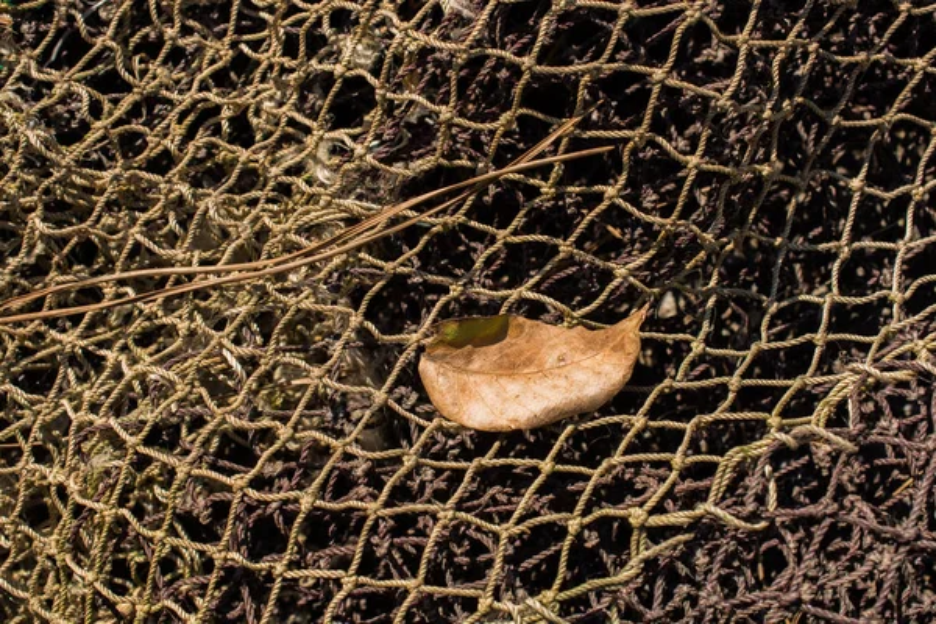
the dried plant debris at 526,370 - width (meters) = 0.04
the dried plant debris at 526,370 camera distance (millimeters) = 489
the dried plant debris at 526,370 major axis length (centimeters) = 7
